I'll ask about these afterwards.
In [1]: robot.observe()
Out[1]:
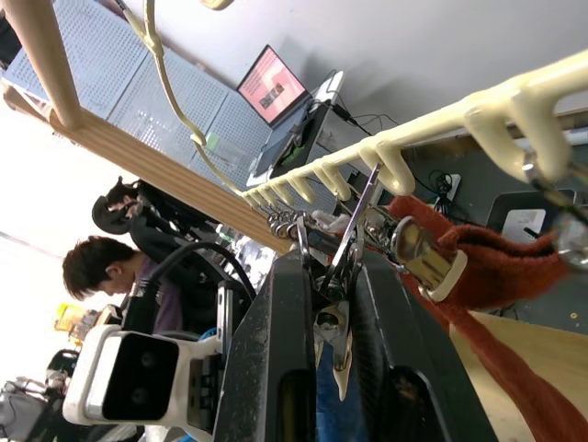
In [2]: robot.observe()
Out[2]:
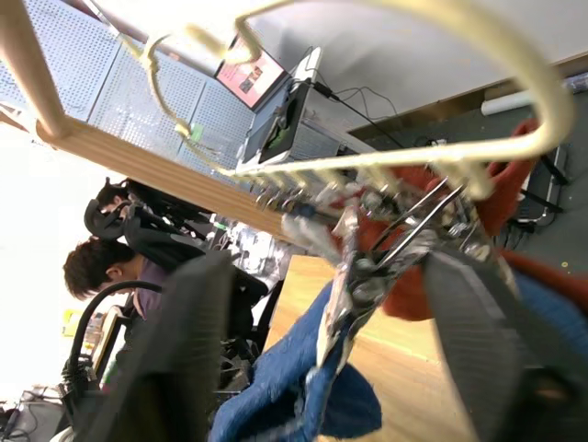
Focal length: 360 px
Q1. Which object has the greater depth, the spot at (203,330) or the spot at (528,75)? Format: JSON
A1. {"result": "spot at (528,75)"}

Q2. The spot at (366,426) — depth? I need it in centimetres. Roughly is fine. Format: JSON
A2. {"result_cm": 20}

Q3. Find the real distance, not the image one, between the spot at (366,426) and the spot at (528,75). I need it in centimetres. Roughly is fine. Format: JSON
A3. {"result_cm": 18}

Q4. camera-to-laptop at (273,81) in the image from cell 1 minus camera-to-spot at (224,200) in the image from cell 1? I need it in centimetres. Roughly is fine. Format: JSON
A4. {"result_cm": 79}

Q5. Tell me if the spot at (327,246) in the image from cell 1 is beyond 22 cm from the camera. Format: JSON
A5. {"result": false}

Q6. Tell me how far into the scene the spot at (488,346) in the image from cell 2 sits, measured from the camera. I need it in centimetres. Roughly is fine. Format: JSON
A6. {"result_cm": 7}

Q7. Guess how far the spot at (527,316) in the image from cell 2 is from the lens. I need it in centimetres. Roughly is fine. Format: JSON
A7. {"result_cm": 7}

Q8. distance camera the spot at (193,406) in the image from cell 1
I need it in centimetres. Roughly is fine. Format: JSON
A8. {"result_cm": 19}

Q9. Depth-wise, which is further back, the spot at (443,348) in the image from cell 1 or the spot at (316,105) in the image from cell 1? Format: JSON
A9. {"result": "spot at (316,105) in the image from cell 1"}

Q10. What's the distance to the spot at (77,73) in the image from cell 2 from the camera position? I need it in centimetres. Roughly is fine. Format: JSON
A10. {"result_cm": 138}

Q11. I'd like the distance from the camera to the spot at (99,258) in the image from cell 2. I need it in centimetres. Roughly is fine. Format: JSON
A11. {"result_cm": 112}

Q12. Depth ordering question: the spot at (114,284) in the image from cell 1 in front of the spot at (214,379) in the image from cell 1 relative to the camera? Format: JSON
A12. {"result": false}

